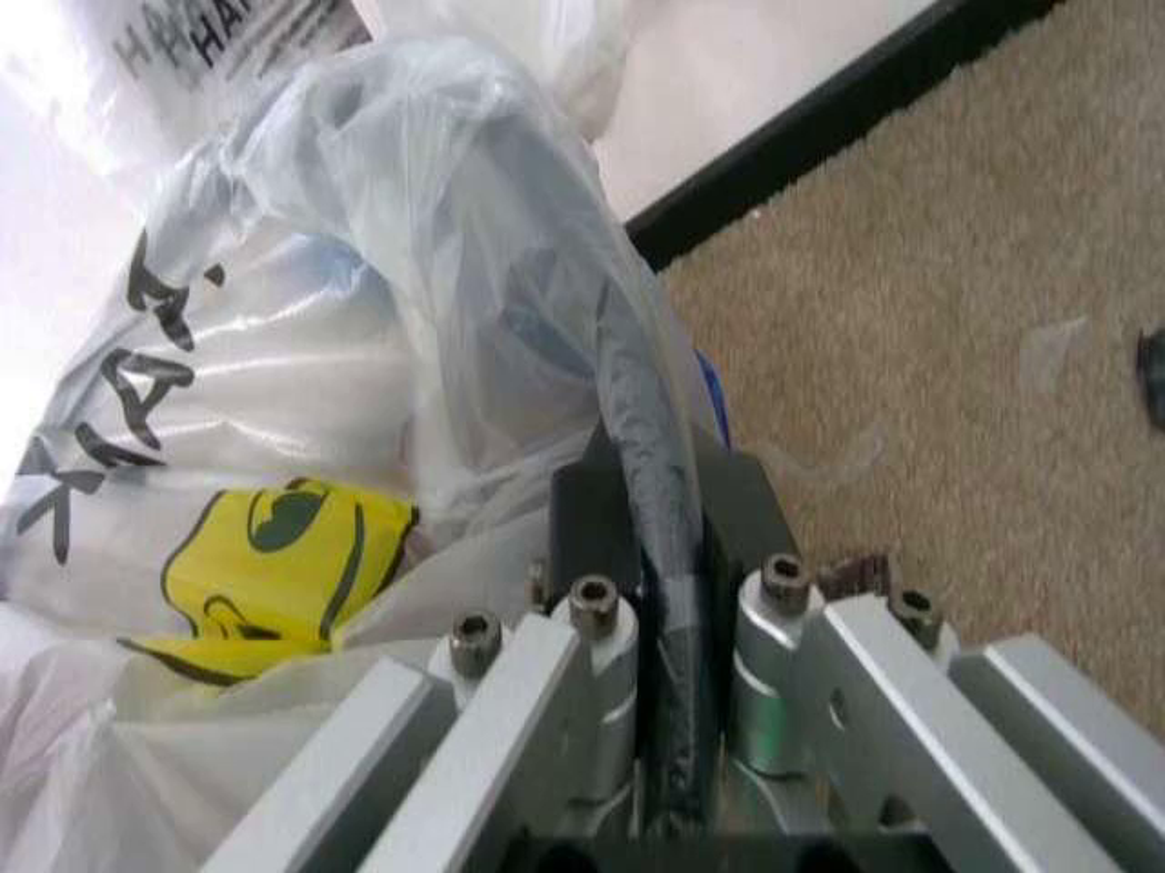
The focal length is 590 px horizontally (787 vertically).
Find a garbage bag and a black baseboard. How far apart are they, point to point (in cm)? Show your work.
Garbage bag: at (383, 308), depth ≈ 16.1 cm
Black baseboard: at (969, 37), depth ≈ 38.9 cm
Difference in the image plane ≈ 35.9 cm
Depth difference = 38.9 − 16.1 = 22.8 cm
Distance = √(difference in the image plane² + depth difference²) = √(35.9² + 22.8²) = 42.5 cm
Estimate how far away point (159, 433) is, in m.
0.165
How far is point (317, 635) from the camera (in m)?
0.142
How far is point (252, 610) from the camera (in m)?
0.149
